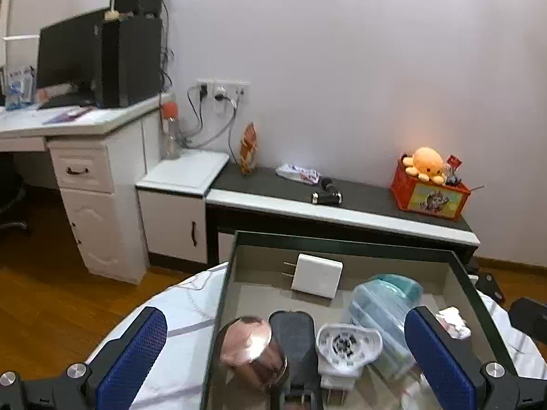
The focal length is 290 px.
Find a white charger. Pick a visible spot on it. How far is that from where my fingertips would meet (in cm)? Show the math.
Where the fingertips would meet: at (282, 301), depth ≈ 13.1 cm
White charger: at (317, 277), depth ≈ 30.9 cm
Ahead = object depth − fingertip depth = 30.9 − 13.1 = 17.8 cm
Right of the fingertips ≈ 3.7 cm
Down from the fingertips ≈ 2.1 cm
Distance = √(ahead² + right² + down²) = √(17.8² + 3.7² + 2.1²) = 18.3 cm
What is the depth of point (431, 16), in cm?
88.2
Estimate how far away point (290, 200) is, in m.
1.12
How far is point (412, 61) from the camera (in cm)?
102.0
